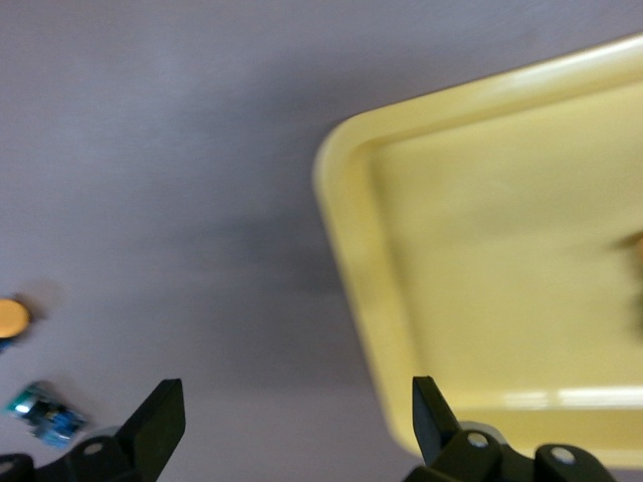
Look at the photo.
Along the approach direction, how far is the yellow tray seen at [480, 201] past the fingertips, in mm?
The yellow tray seen at [480, 201]: 79 mm.
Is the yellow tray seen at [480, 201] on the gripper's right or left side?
I'd say right.
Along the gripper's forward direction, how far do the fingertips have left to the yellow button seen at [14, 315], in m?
Estimated 0.214 m.
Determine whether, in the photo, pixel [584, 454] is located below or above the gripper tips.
Pixel [584, 454] appears below the gripper tips in the photo.
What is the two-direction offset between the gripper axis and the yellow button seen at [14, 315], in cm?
Shift 29.1 cm left and 3.7 cm down.
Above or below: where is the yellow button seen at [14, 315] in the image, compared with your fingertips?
The yellow button seen at [14, 315] appears above the fingertips in the image.
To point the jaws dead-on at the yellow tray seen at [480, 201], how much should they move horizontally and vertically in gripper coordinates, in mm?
Go 106 mm right and 76 mm up.
